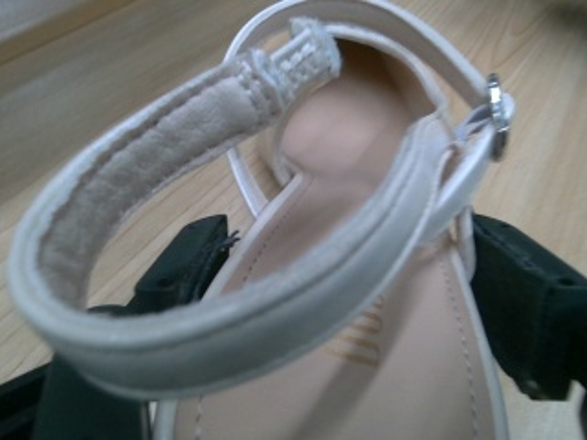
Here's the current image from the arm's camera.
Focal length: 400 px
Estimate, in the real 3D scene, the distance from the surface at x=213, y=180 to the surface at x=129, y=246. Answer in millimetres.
43

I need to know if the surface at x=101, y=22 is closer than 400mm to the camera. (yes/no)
Yes.

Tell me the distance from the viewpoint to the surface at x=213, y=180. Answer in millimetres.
165

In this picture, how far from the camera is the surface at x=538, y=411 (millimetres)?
124

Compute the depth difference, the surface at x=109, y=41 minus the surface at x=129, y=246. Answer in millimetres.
70

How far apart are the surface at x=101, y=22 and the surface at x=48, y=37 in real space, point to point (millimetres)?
30

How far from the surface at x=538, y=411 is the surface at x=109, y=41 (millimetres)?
253

